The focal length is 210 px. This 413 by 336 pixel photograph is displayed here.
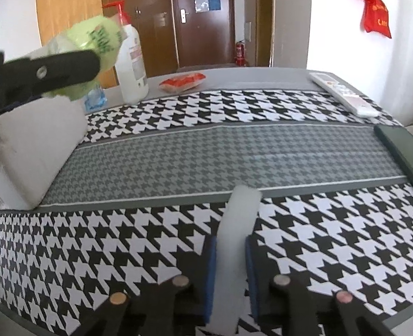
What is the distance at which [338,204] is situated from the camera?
14.5cm

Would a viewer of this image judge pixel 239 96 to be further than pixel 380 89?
No

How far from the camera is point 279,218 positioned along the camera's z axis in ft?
0.474

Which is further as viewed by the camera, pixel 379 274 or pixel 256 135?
pixel 256 135

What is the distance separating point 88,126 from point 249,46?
3245mm

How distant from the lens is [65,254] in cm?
13.7

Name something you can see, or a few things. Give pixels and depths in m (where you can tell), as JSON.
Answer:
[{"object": "foam box", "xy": [26, 153]}, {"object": "white foam strip", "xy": [238, 235], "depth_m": 0.125}, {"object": "green pack", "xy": [94, 38], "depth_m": 0.091}]

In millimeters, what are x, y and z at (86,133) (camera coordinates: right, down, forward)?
(-199, -60, 298)

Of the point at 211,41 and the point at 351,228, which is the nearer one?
the point at 351,228

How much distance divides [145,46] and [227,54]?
201.8 centimetres

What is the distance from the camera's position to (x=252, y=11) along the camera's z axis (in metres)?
2.266

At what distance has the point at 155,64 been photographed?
7.145ft

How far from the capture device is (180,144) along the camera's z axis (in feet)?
0.762

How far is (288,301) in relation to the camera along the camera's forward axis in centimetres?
5.7

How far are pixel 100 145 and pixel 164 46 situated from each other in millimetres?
2865

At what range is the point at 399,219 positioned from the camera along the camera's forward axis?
121mm

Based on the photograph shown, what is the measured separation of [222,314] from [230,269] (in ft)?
0.090

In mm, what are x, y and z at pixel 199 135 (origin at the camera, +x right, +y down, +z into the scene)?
(-9, -37, 240)
